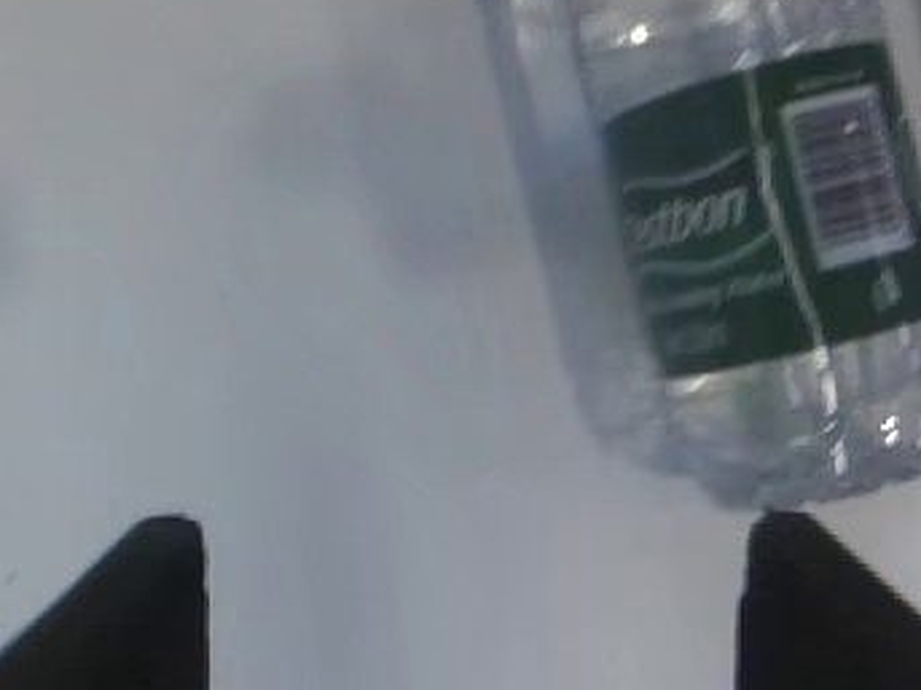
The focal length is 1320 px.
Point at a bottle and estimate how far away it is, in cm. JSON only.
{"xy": [812, 379], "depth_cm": 24.5}
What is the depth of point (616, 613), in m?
0.286
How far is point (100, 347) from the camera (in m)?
0.265
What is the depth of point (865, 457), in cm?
25.0
